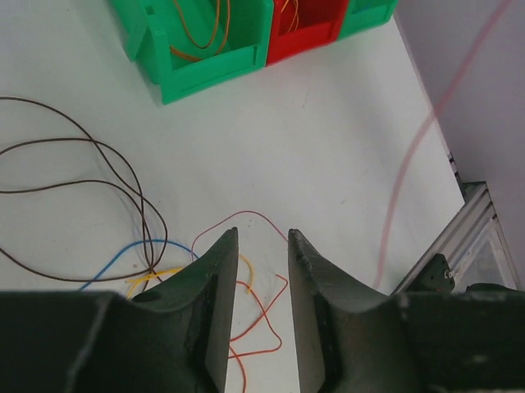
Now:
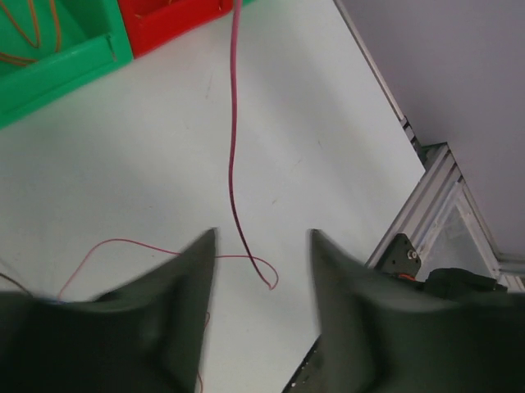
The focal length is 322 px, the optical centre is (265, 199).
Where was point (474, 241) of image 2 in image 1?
[502, 276]
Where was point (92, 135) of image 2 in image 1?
[220, 120]
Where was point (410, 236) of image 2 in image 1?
[447, 258]
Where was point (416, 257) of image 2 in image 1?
[451, 278]
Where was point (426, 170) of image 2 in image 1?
[465, 203]
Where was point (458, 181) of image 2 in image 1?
[493, 218]
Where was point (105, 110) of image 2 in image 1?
[231, 103]
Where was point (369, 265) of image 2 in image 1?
[410, 277]
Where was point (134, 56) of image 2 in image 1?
[266, 64]
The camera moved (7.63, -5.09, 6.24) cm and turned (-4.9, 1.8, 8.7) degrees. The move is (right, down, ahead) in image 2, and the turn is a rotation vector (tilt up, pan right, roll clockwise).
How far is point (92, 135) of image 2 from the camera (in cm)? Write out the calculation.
Same point in image 1: (220, 120)
Lens distortion: small
With the camera's turn undone = (220, 120) rotated by (4.9, -1.8, -8.7) degrees = (195, 99)
Parallax in x = 195 - 92 = 103 px
Pixels from centre = 195 - 265 = -70 px
Depth = (focal length · move right - pixels from centre · move ahead) / parallax = (322 · 7.63 - (-70) · 6.24) / 103 = (2456.86 - (-436.8)) / 103 = 2893.66 / 103 = 28.1 cm
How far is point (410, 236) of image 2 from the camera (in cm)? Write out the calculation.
Same point in image 1: (447, 258)
Lens distortion: small
With the camera's turn undone = (447, 258) rotated by (4.9, -1.8, -8.7) degrees = (437, 203)
Parallax in y = 203 - 236 = -33 px
Pixels from centre = 203 - 199 = 4 px
Depth = (focal length · move down - pixels from centre · move ahead) / parallax = (322 · (-5.09) - 4 · 6.24) / (-33) = (-1638.98 - 24.96) / (-33) = -1663.94 / (-33) = 50.4 cm
